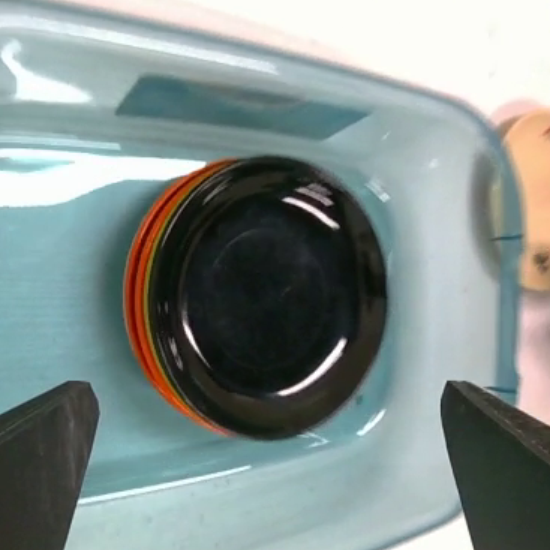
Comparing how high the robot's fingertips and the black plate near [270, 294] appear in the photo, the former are lower.
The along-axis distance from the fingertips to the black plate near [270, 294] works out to 130 millimetres.
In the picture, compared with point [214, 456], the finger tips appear higher.
